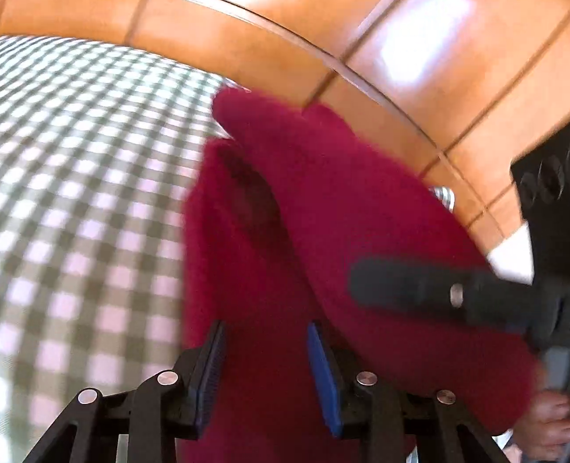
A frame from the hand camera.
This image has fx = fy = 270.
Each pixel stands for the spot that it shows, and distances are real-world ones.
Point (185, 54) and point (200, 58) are 32 mm apart.
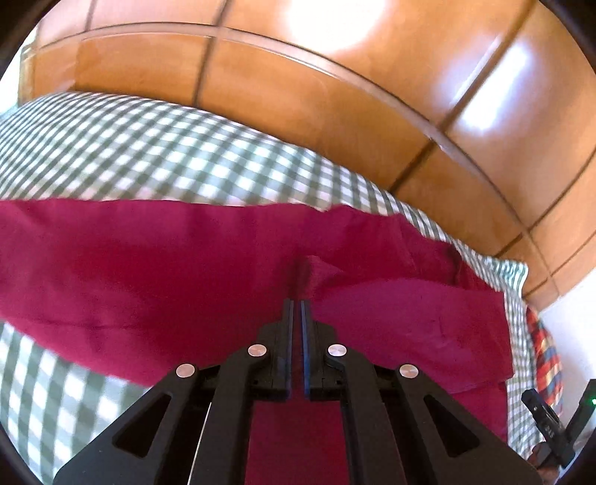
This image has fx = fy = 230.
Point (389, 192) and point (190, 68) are 451 mm apart.
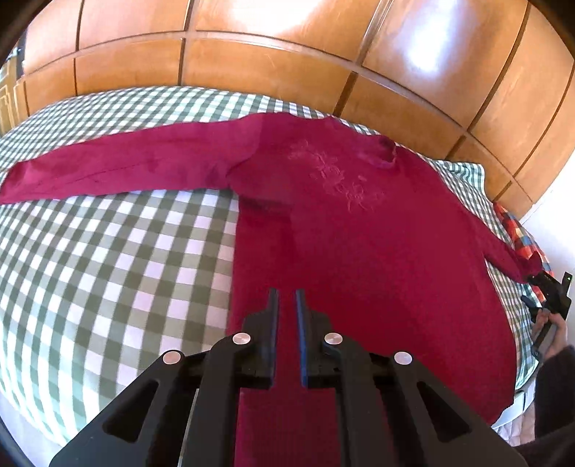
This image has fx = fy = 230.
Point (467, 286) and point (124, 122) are 568 mm apart.
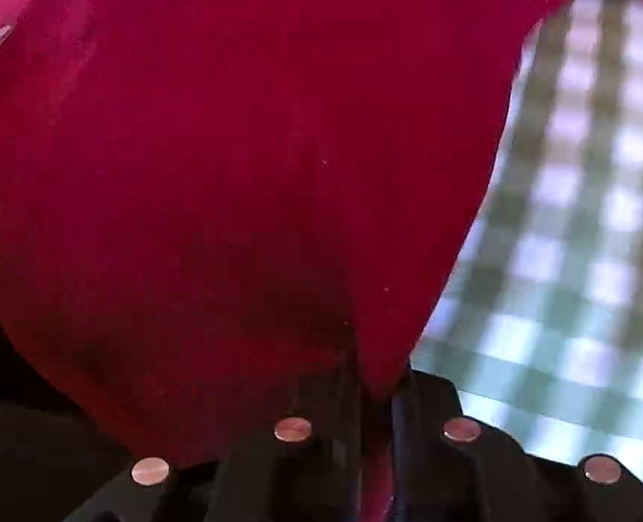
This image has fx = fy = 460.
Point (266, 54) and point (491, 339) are 145 mm apart.
